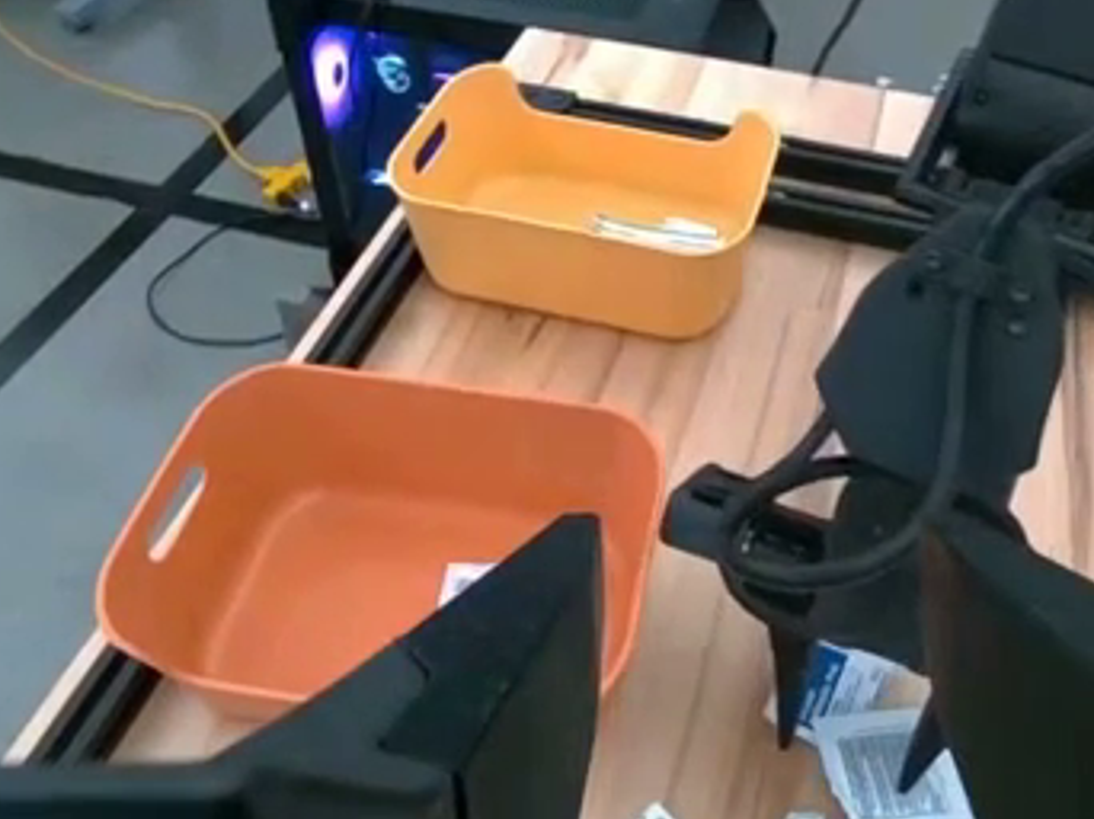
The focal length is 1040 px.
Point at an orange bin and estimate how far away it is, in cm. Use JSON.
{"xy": [548, 174], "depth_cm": 67.1}
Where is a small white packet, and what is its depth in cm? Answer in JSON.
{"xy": [862, 743], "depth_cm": 42.9}
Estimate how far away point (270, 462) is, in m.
0.48
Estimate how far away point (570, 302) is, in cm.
58.1
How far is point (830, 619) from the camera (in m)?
0.33
